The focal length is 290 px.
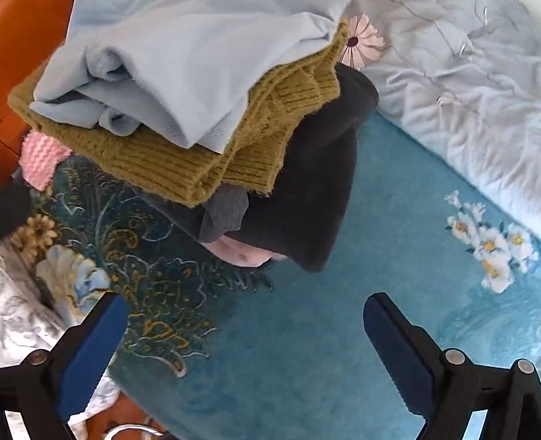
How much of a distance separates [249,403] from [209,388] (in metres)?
0.056

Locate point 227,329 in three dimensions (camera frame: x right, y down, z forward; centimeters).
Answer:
(-5.5, 14.6, 36.9)

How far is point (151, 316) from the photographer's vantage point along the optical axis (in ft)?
1.224

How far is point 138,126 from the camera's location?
0.169m

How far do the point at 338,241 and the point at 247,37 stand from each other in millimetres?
316

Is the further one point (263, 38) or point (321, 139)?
point (321, 139)

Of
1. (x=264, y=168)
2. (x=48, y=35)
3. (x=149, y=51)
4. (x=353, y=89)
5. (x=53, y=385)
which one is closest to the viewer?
(x=53, y=385)

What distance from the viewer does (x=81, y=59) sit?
0.415ft

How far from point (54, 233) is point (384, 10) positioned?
0.786 m

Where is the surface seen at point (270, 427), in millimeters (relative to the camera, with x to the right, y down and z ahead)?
(7, 276, 320)

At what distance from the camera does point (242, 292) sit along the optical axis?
387mm

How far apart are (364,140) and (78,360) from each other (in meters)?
0.483

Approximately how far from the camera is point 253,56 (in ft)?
0.443

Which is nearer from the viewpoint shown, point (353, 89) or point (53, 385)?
point (53, 385)

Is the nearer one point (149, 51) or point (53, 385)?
point (53, 385)

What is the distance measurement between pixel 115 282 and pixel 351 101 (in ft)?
1.294

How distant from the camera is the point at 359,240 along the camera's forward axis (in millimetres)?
407

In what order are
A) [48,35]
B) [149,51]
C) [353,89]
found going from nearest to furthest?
[149,51]
[353,89]
[48,35]

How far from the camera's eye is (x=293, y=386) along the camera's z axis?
13.47 inches

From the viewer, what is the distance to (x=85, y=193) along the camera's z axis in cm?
43.3

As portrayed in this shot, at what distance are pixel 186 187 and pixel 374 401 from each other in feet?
1.235

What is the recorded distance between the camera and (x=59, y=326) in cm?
34.0

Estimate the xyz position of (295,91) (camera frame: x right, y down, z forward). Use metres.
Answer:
(0.017, -0.081, 0.174)
